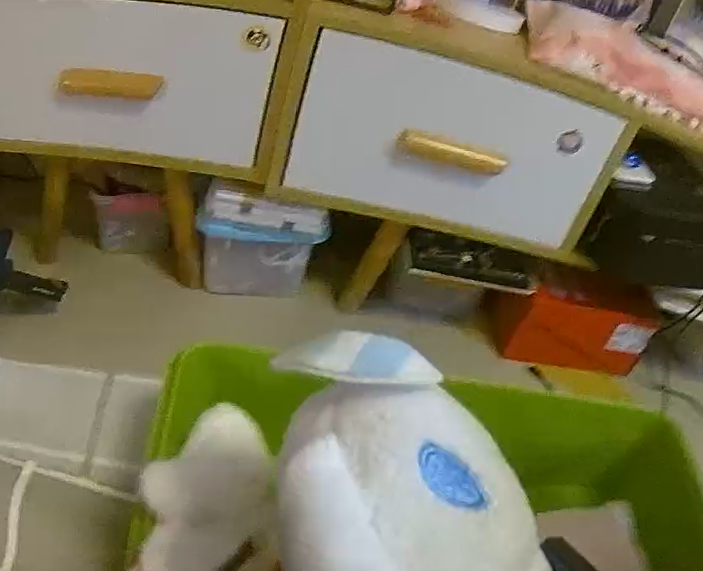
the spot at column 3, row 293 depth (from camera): 0.780 m
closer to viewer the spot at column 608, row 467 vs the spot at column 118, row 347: The spot at column 608, row 467
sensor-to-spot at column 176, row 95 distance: 0.667 m
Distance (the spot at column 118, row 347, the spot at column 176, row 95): 0.319 m
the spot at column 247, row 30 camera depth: 0.624 m
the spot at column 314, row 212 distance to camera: 0.785 m
